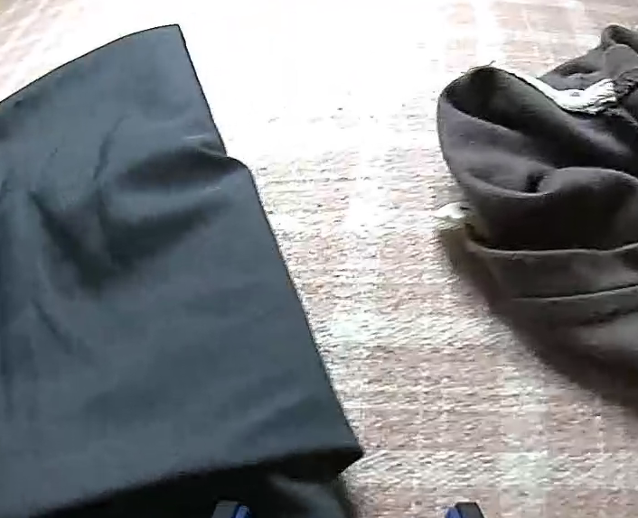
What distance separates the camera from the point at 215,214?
157 mm

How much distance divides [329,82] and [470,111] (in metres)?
0.068

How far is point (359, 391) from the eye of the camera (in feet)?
0.433

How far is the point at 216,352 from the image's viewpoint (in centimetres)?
13.1

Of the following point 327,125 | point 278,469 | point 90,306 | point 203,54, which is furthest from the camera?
point 203,54

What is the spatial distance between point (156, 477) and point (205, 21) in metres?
0.235

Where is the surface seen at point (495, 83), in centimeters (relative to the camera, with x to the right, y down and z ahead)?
(5.3, -5.7, 16.2)

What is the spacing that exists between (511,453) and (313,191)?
0.101 meters

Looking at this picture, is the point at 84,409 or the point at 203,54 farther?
the point at 203,54

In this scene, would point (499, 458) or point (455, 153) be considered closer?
point (499, 458)

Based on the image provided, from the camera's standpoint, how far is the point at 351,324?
0.144 meters

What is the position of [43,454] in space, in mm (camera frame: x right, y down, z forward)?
(-69, 45, 121)

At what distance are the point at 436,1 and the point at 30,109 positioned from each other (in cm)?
19.1

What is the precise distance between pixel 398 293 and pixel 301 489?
0.195 ft

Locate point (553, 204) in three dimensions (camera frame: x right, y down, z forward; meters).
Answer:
(0.059, -0.016, 0.134)

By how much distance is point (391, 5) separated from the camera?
248 mm

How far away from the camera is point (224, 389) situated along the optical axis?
0.409 ft

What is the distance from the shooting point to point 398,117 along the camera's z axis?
194 mm

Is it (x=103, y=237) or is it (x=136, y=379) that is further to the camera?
(x=103, y=237)

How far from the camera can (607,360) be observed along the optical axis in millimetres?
123

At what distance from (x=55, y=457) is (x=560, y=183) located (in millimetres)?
144

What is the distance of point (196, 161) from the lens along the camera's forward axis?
16.9 centimetres

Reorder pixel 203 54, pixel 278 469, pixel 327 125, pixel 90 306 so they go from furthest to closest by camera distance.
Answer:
pixel 203 54, pixel 327 125, pixel 90 306, pixel 278 469
